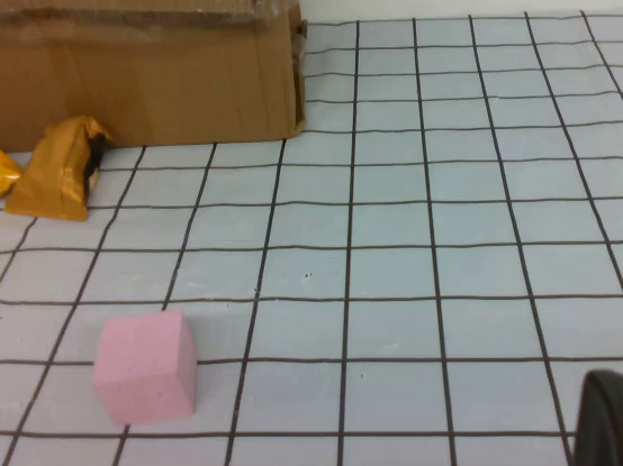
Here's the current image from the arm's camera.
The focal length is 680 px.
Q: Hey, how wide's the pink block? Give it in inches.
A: roughly 1.9 inches
